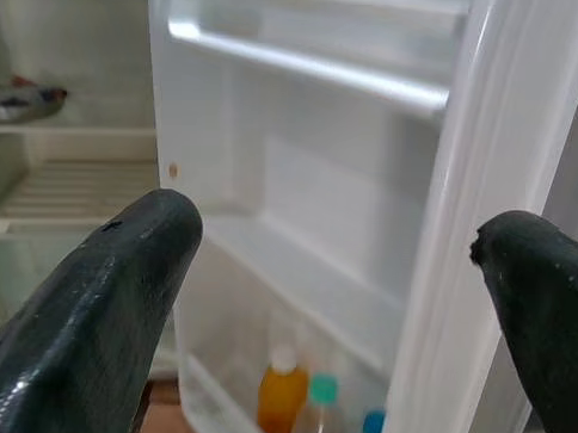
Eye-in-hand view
Question: If I drew a straight line from point [429, 274] to point [42, 288], how long would it be?
(A) 241 mm
(B) 381 mm
Answer: (A) 241 mm

Question: Report the point-to-point distance between point [170, 196] and point [189, 152].
(A) 936 mm
(B) 460 mm
(C) 3880 mm
(D) 1906 mm
Answer: (B) 460 mm

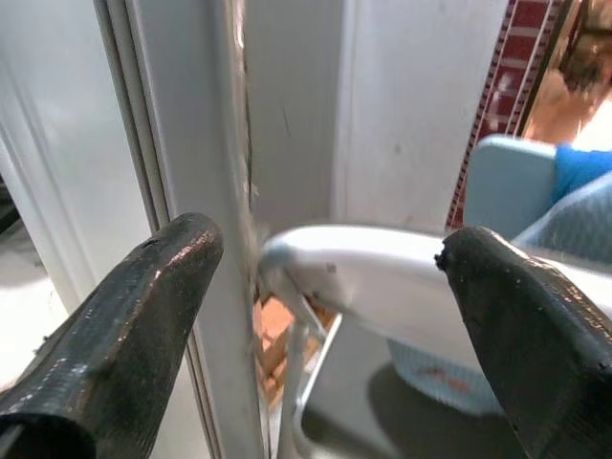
Question: If I drew a straight line from point [378, 81] to point [143, 404], how long would it be?
(A) 963 mm
(B) 616 mm
Answer: (A) 963 mm

Question: Report the point-to-point distance between point [351, 58] and point [315, 424].
(A) 1275 mm
(B) 764 mm
Answer: (B) 764 mm

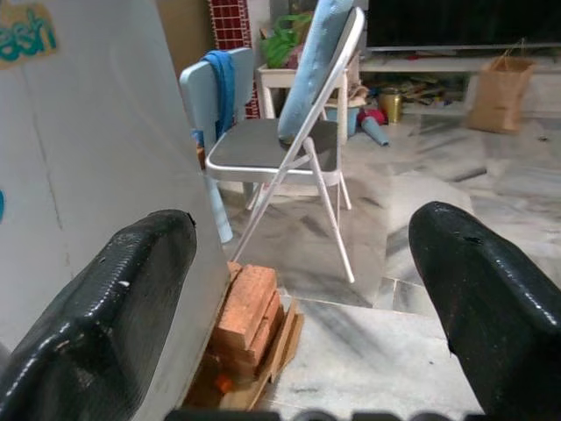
Question: If I drew a straight line from point [57, 266] to point [69, 177], how long would it be?
(A) 147 mm
(B) 102 mm
(C) 211 mm
(D) 302 mm
Answer: (B) 102 mm

Question: Report the point-to-point distance between point [110, 247] and point [498, 288].
(A) 19 mm
(B) 76 mm
(C) 38 mm
Answer: (B) 76 mm

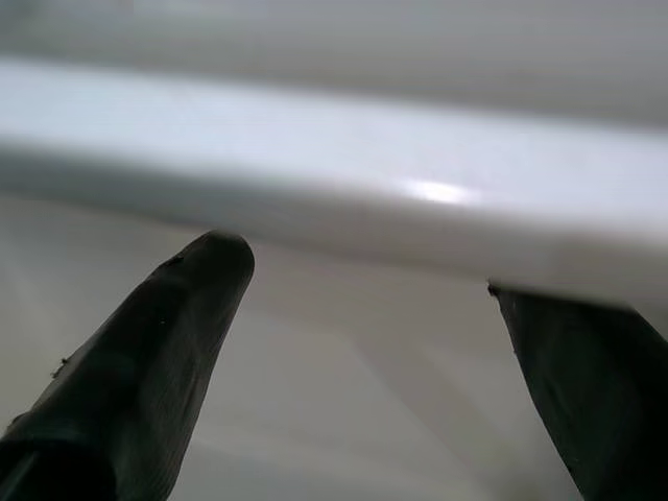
Question: If I drew a straight line from point [18, 166] to point [169, 290], how long would it be?
(A) 18 mm
(B) 38 mm
Answer: (B) 38 mm

Question: Report the point-to-point distance between point [194, 189] and point [559, 366].
(A) 68 mm
(B) 33 mm
(C) 48 mm
Answer: (A) 68 mm

